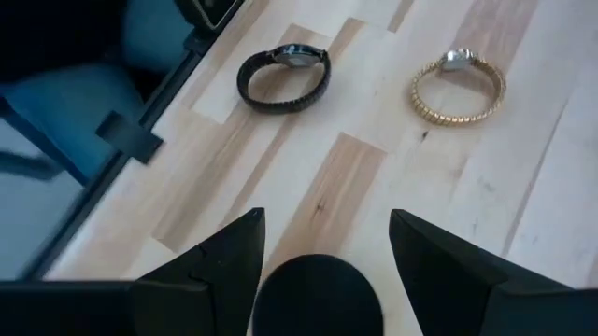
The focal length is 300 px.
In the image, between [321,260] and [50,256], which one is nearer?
[321,260]

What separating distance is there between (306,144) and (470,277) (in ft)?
0.58

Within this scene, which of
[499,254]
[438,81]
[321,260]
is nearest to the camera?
[321,260]

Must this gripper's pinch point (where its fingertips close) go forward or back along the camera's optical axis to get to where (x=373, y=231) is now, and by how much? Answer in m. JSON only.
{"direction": "forward", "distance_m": 0.097}

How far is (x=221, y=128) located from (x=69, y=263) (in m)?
0.15

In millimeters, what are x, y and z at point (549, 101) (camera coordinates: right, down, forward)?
(182, -50, 218)

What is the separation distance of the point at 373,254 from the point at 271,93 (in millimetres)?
146

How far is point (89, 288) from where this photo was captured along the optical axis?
0.04 metres

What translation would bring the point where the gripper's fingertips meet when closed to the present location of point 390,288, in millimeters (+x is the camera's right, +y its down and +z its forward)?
(48, 58, 85)

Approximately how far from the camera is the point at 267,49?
0.26 metres

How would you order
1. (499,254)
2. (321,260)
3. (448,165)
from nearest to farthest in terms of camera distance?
(321,260) < (499,254) < (448,165)

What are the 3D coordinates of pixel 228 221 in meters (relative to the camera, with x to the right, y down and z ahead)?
(-0.052, 0.038, 0.221)

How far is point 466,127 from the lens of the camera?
0.721ft

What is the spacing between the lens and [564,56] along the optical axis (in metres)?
0.23

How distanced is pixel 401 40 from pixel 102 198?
27.3 centimetres

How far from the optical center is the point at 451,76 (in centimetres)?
23.4

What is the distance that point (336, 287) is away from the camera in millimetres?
108

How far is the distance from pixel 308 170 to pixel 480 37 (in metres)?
0.17

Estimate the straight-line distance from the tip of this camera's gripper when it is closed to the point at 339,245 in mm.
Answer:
104

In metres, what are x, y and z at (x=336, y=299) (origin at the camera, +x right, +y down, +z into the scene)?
(0.013, 0.045, 0.106)

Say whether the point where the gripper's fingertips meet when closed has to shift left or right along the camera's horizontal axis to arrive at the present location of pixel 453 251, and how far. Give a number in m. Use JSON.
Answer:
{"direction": "right", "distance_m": 0.026}

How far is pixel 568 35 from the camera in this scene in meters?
0.23

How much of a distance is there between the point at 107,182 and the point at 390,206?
0.22 metres

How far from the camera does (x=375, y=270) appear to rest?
7.82 inches

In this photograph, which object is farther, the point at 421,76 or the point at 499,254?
the point at 421,76

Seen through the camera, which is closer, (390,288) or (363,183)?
(390,288)

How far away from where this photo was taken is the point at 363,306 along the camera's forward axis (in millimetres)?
105
